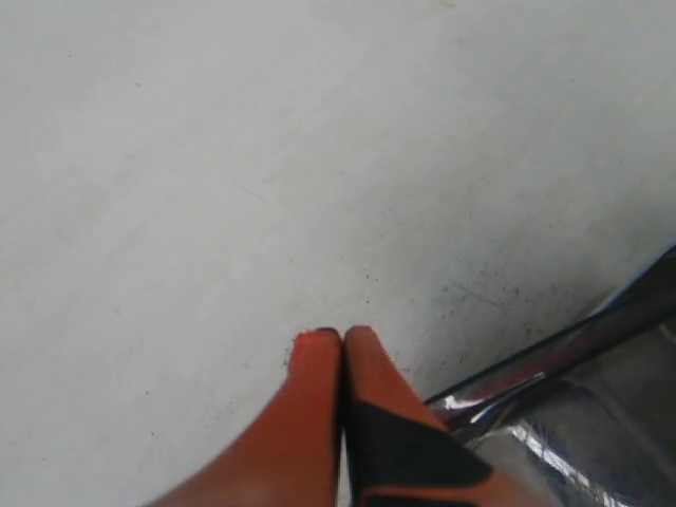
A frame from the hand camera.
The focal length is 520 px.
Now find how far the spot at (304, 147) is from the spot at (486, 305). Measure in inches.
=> ~4.6 inches
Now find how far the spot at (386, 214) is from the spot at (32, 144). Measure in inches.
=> ~6.5 inches
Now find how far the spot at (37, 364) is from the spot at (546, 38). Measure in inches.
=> ~12.3 inches
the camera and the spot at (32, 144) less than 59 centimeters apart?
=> Yes
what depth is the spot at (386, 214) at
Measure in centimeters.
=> ~25.3 centimeters
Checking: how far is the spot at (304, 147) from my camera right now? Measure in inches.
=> ~10.2 inches
